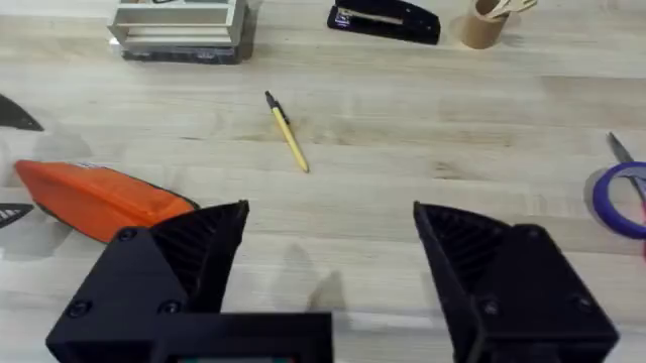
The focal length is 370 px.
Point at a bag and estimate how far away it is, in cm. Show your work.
Pixel: (96, 197)
Edges: (88, 236), (112, 170)
Apparent size = sqrt((112 - 88)**2 + (236 - 170)**2) = 70 px
Actual size ~ 8.7 cm
Distance = focal length * actual size / apparent size = 370 * 8.7 / 70 = 46.0 cm
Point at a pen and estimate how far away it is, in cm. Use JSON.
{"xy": [288, 133], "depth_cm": 53.4}
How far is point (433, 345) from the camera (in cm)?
42.9
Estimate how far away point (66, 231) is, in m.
0.496
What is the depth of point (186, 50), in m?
0.574
